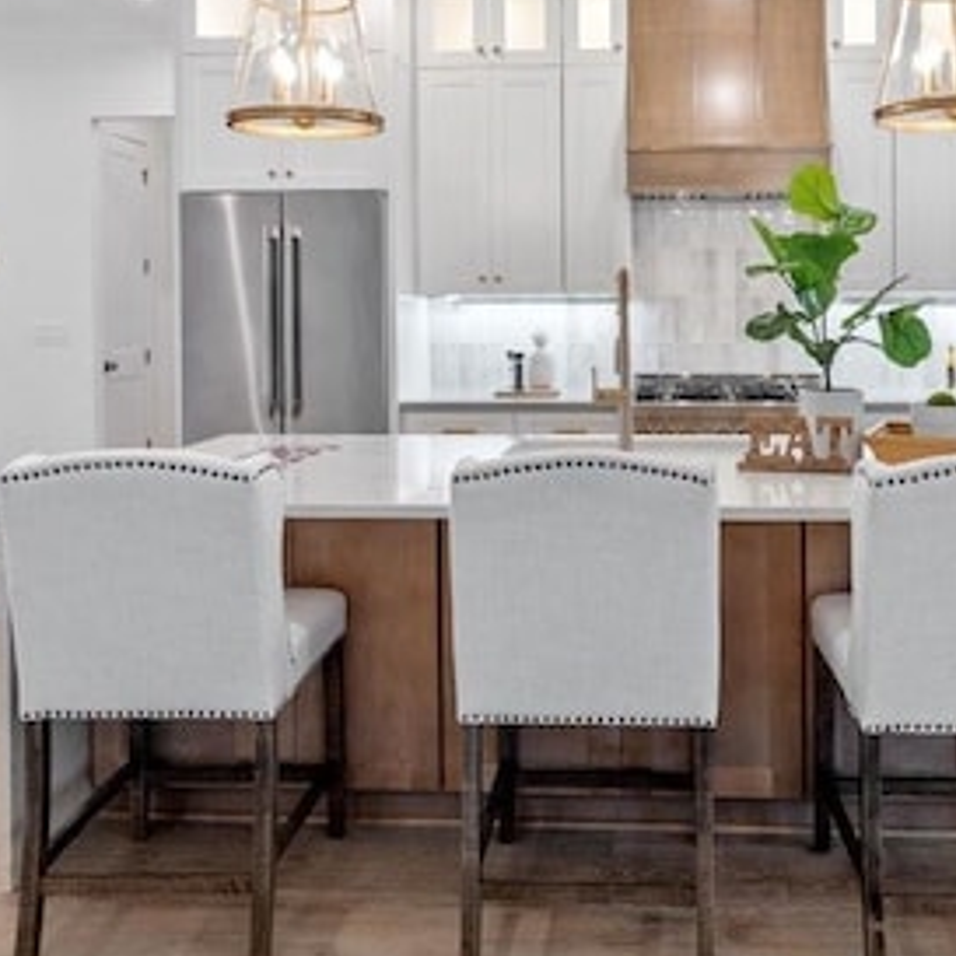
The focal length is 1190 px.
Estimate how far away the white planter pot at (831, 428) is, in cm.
301.6
